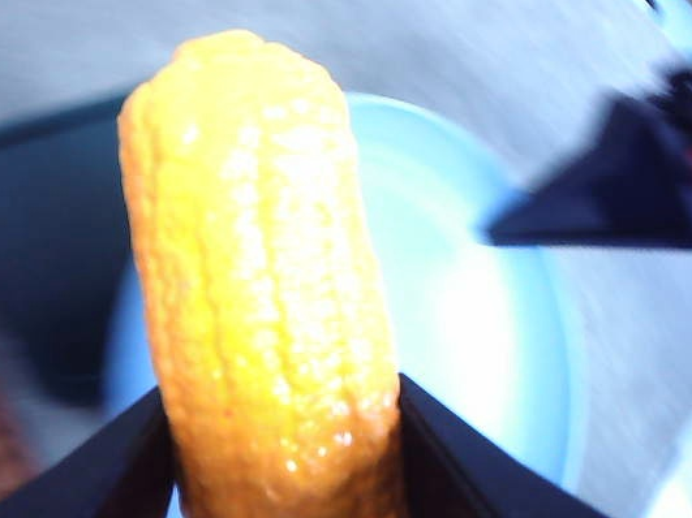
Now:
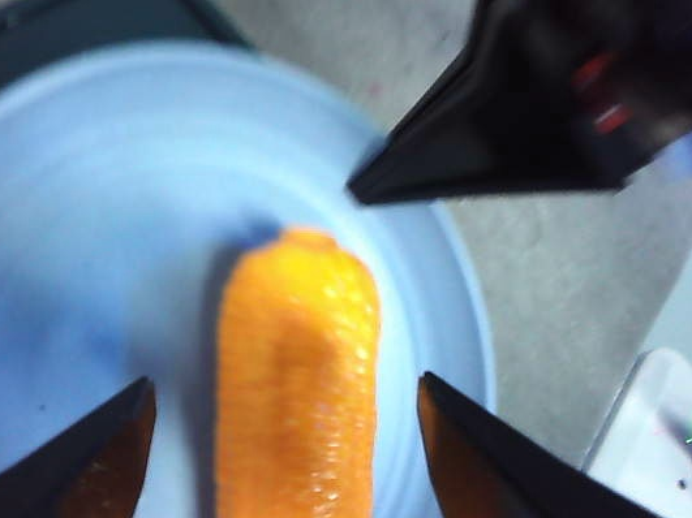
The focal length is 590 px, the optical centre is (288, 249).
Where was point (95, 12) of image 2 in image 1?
hidden
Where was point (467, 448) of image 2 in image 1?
on the gripper
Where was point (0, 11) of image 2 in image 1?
hidden
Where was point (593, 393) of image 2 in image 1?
[635, 482]
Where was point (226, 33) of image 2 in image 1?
hidden
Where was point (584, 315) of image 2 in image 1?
[630, 409]
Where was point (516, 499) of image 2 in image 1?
on the gripper
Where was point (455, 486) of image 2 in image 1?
on the gripper
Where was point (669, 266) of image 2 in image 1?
out of view
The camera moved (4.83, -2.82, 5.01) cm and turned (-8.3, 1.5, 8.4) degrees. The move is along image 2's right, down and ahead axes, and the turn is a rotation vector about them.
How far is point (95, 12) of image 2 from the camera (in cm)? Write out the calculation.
In image 1: hidden, so can't triangulate
Depth ~ 34.7 cm
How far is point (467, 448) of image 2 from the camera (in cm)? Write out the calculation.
In image 1: it moves with the camera, so can't triangulate
Depth ~ 9.5 cm
